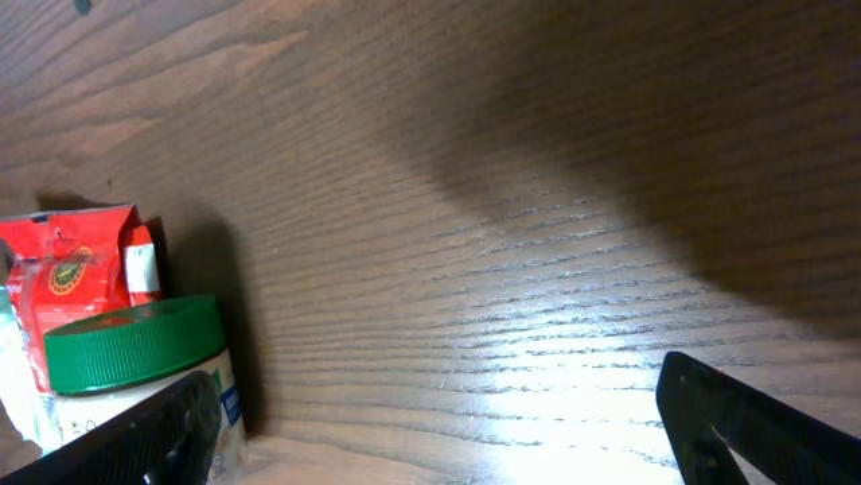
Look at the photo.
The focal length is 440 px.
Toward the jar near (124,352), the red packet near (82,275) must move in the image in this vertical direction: down.
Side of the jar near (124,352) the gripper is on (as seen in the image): right
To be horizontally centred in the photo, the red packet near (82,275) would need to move right.
